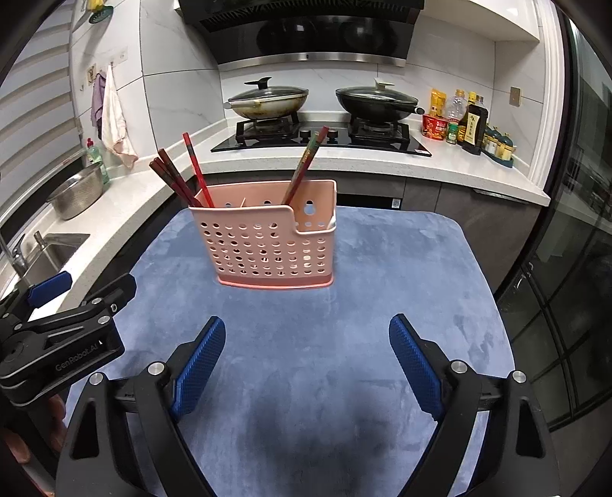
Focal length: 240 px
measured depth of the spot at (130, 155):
62.4 cm
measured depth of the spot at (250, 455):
18.6 cm
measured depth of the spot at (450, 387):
6.3 cm
